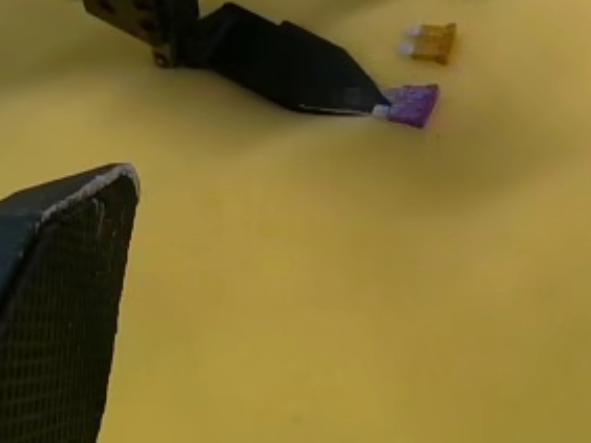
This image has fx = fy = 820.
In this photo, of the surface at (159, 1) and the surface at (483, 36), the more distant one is the surface at (483, 36).
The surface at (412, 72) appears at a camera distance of 284 mm.
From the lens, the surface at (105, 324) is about 94 mm away.
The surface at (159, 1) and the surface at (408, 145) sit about 90 mm from each other.
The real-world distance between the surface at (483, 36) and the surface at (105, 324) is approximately 234 mm.
